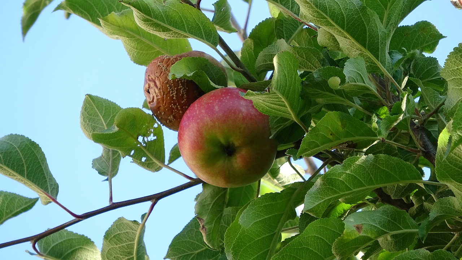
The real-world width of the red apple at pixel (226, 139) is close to 7.7cm.
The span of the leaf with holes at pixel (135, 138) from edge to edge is 4.0cm.
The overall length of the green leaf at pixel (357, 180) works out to 7.5cm.
